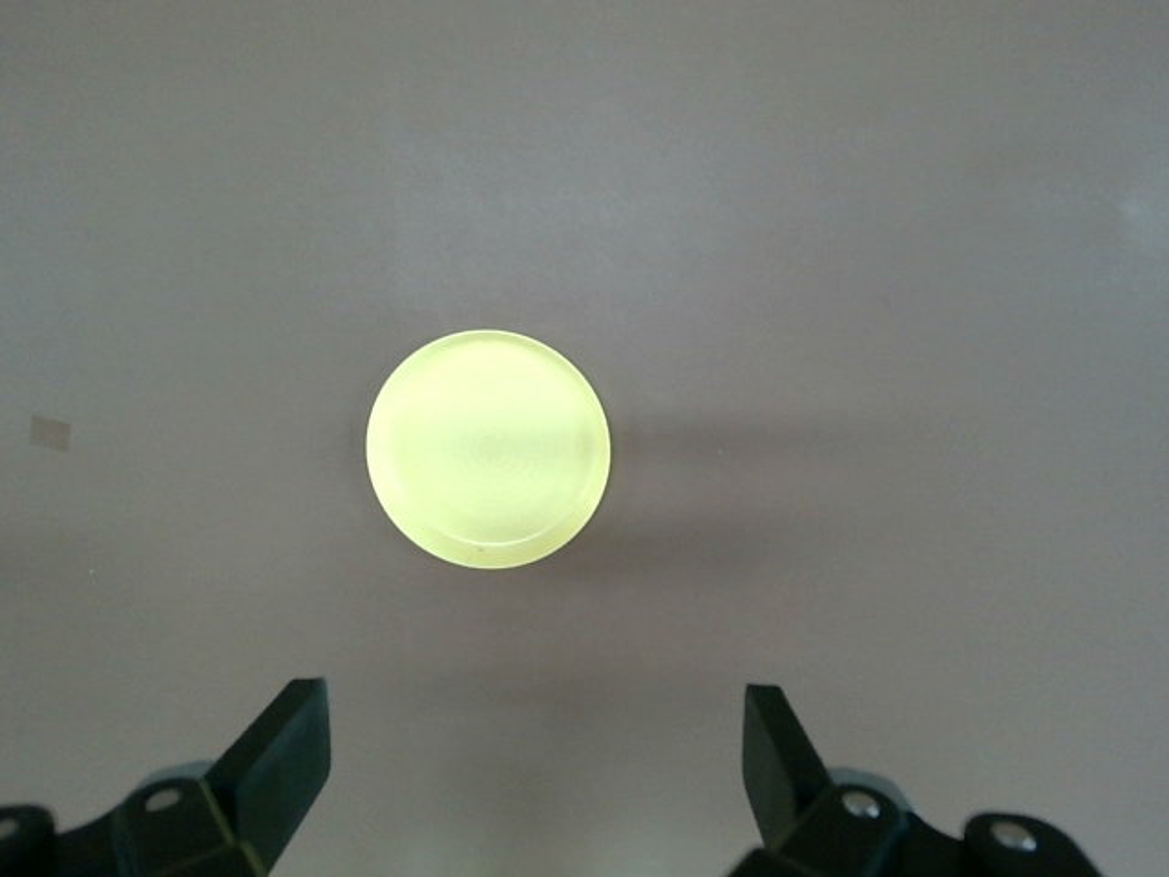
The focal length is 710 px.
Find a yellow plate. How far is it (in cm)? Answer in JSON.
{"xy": [488, 430], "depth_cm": 55.3}
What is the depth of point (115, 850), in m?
0.10
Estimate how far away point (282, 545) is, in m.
0.57
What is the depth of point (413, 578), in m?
0.58
